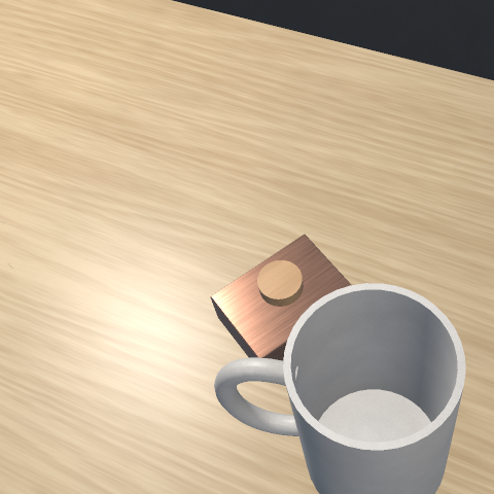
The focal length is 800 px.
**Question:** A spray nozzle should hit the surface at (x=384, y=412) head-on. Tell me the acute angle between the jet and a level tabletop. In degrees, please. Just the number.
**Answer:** 90

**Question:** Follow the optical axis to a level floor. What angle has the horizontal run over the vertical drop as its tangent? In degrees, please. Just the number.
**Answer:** 33

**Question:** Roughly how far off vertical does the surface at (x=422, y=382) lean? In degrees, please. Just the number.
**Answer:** 0

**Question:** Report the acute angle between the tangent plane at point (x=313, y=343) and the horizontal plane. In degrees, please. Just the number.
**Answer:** 90

